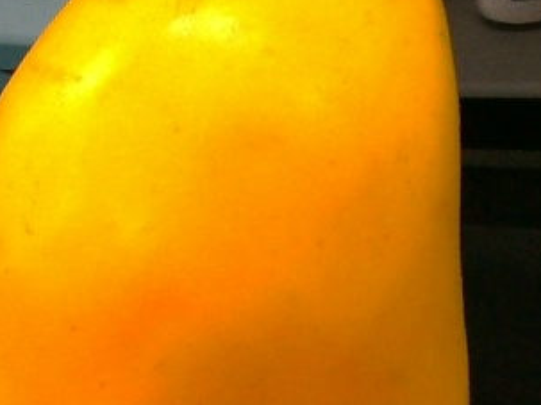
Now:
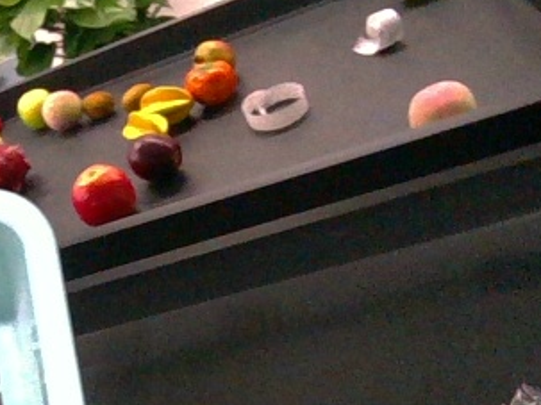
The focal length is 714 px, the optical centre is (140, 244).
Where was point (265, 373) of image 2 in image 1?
hidden
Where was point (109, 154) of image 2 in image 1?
out of view
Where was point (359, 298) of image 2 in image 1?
out of view
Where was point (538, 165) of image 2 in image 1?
out of view
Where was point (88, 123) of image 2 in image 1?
out of view
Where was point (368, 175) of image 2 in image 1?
out of view
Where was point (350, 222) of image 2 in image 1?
out of view
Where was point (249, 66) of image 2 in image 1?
out of view
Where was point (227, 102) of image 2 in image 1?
out of view
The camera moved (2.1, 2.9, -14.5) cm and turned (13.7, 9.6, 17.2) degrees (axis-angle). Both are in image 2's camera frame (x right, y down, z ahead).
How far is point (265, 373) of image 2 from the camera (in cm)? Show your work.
Match in image 1: hidden, so can't triangulate
Estimated depth: about 71.9 cm
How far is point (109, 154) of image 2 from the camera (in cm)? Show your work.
Match in image 1: out of view, so can't triangulate
Estimated depth: about 125.3 cm
